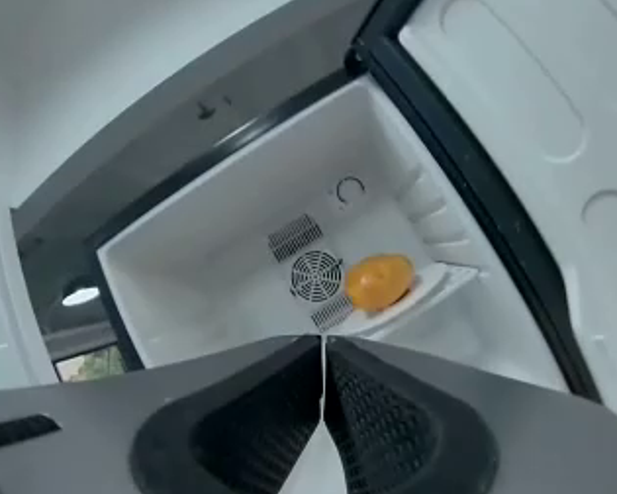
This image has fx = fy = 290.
- Which sits in front relative to the camera, the spot at 59,291 or the spot at 59,149?
= spot at 59,149
- Ranking the spot at 241,81 and the spot at 324,130 by distance from the camera, which comes out farther?
= spot at 241,81
- Estimate the camera's range to the spot at 251,136. Give it in inches. Number only.
= 11.9
- Guess how far the spot at 402,261 is from the lens. Give it in inches. Number only.
= 14.5
- How far are the spot at 122,273 and the spot at 324,130 from each other? Give it in inches. Number only.
= 12.0
